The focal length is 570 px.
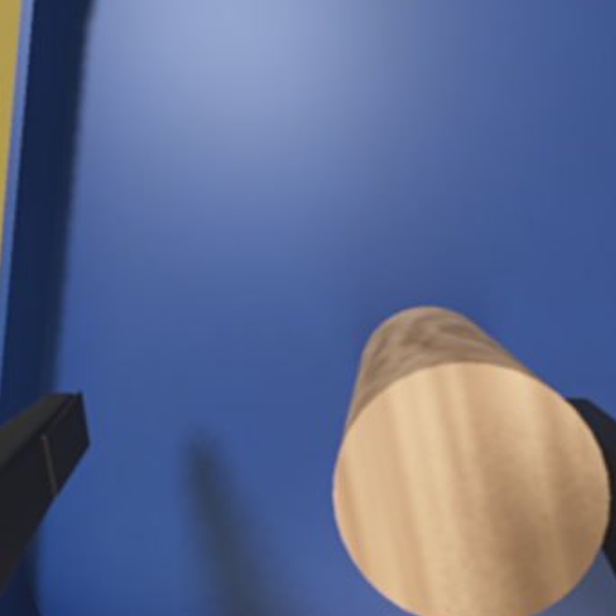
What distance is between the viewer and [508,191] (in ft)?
0.477

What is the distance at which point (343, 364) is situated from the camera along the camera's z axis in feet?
0.512

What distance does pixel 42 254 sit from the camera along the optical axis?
160 mm

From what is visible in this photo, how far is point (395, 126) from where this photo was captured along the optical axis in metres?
0.148

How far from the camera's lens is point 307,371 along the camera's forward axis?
0.158 metres

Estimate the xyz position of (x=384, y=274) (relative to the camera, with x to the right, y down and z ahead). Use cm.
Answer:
(2.1, -0.9, 15.2)

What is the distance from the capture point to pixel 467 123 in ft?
0.476

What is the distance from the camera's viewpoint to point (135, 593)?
17.2cm

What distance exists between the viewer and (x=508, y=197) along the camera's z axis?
14.6 cm

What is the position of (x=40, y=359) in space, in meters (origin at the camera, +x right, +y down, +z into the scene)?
(-0.076, 0.014, 0.167)
